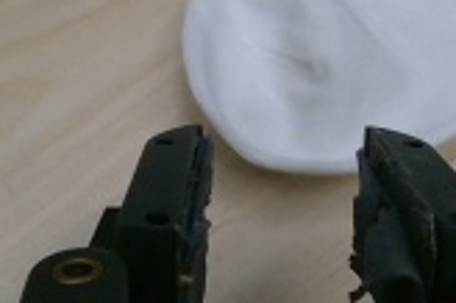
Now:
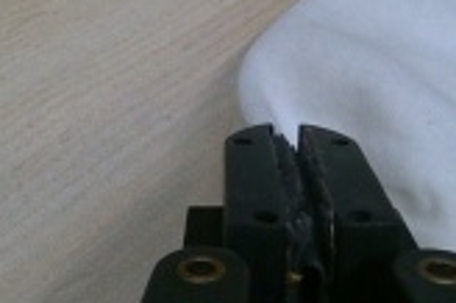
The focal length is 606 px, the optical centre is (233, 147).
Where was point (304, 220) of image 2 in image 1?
on the gripper
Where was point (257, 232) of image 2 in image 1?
on the gripper
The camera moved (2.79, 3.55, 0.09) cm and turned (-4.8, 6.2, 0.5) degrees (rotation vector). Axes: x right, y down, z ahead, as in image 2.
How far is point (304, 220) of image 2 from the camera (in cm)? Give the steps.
In image 1: it moves with the camera, so can't triangulate
Depth ≈ 8.7 cm
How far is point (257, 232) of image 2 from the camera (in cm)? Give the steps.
In image 1: it moves with the camera, so can't triangulate
Depth ≈ 7.6 cm
